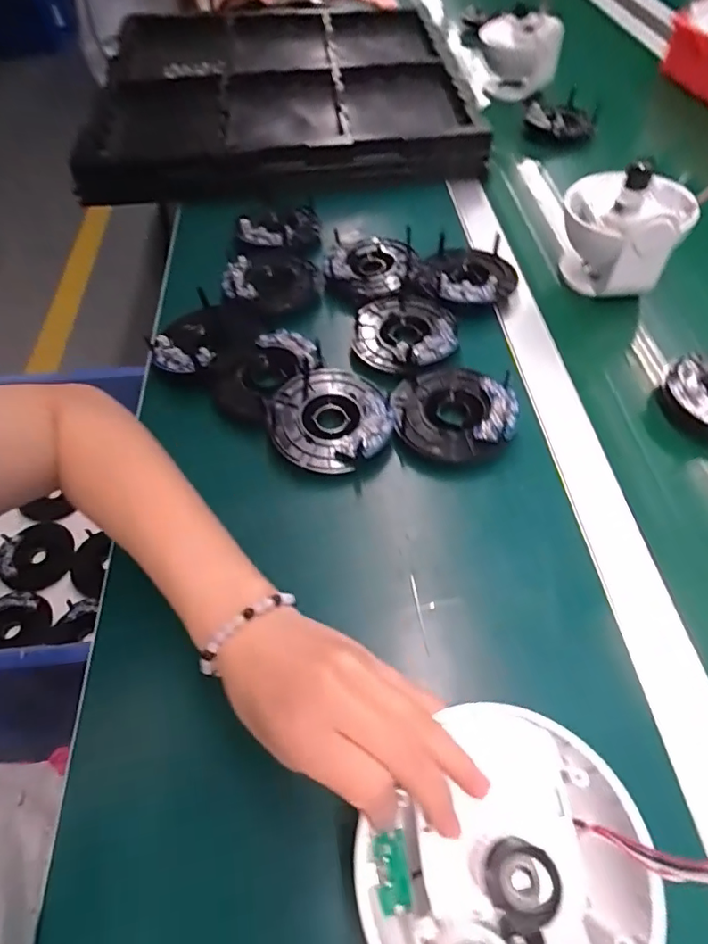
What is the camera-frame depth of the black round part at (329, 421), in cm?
43.8
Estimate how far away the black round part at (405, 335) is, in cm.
49.8
